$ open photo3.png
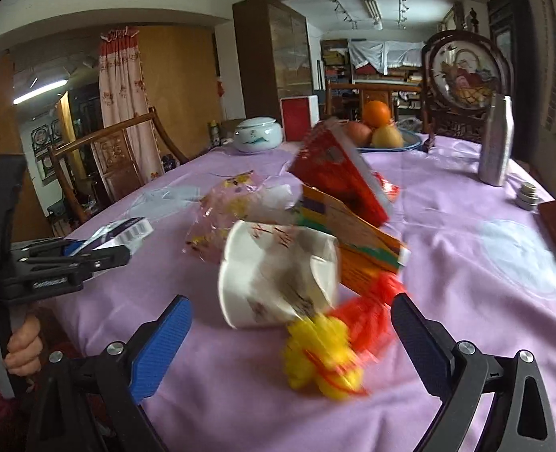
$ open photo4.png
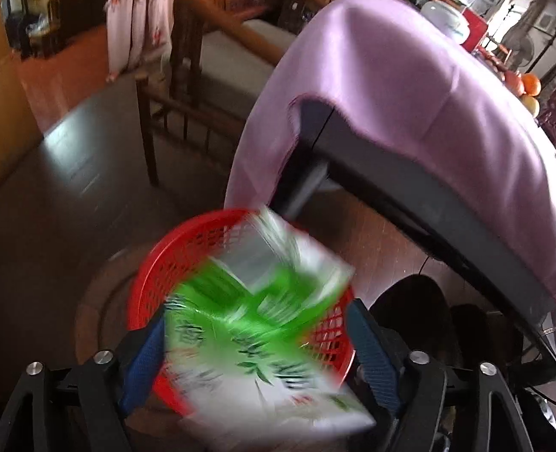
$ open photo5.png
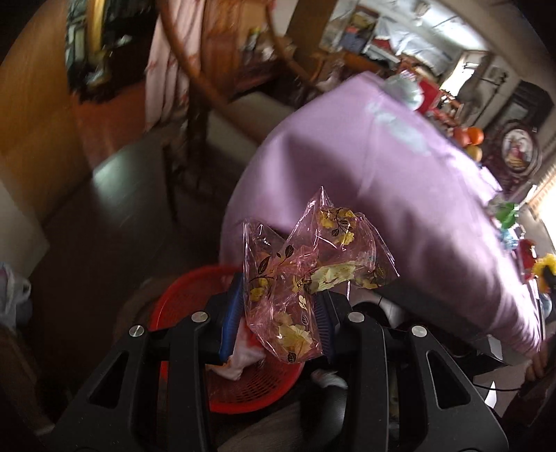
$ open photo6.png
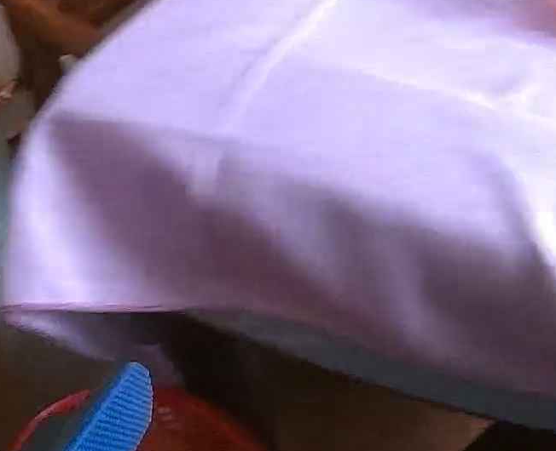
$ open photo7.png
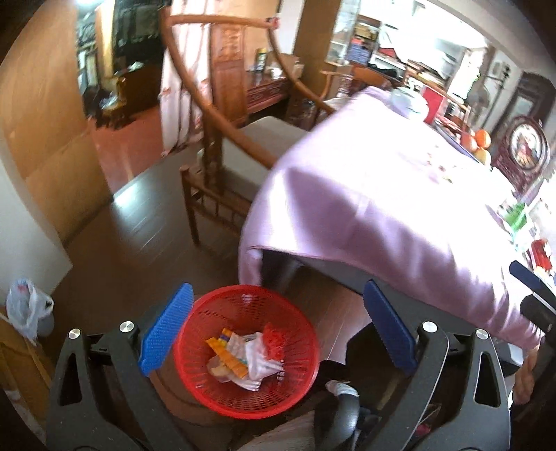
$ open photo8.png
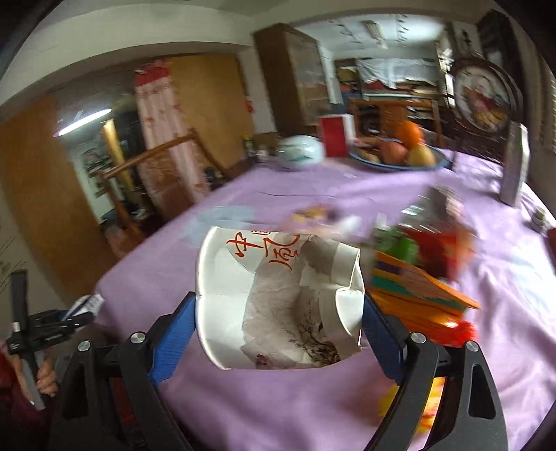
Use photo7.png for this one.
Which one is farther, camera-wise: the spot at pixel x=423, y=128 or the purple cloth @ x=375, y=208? the spot at pixel x=423, y=128
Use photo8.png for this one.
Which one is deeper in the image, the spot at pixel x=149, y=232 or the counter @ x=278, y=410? the spot at pixel x=149, y=232
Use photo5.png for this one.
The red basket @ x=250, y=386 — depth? 9 inches
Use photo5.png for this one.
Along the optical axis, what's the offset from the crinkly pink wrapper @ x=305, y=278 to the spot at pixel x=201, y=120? 14 inches
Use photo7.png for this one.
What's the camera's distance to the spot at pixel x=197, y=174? 27 inches
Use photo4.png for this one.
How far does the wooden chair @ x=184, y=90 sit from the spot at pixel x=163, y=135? 8 inches
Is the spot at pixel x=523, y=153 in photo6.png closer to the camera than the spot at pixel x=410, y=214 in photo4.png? yes
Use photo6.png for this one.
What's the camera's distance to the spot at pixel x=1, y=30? 62 inches
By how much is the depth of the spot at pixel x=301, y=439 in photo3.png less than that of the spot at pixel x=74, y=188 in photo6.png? 4 inches
